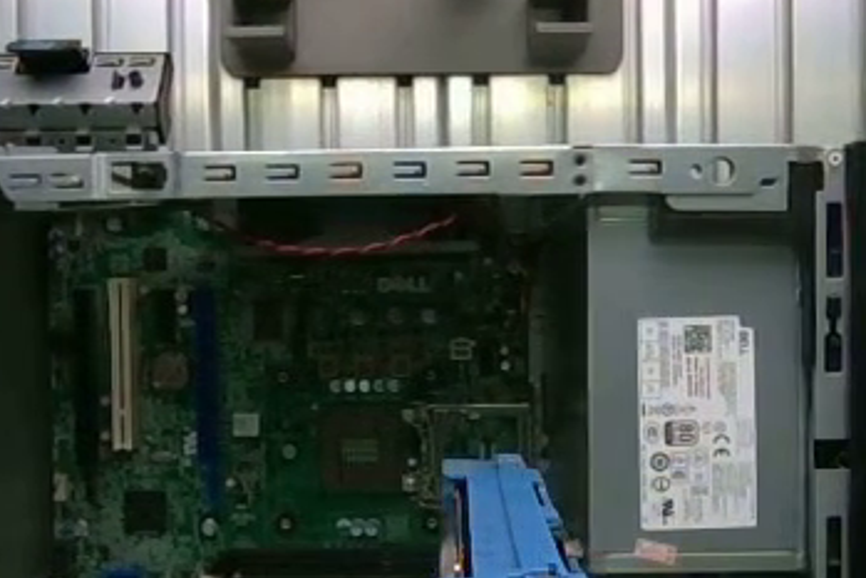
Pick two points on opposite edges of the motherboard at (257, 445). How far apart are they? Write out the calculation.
True span ≈ 24.4 cm
Edge pixels: (53, 445), (537, 445)
Span in pixels = 537 − 53 = 484 px
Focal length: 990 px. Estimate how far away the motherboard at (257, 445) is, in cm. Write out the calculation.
Distance = focal length × true span ÷ span in pixels = 990 × 24.4 ÷ 484 = 49.9 cm
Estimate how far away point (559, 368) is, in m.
0.436
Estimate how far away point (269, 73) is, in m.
0.506
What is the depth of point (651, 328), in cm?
35.5
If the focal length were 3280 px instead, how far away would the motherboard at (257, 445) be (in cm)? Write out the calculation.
Distance = focal length × true span ÷ span in pixels = 3280 × 24.4 ÷ 484 = 165.4 cm
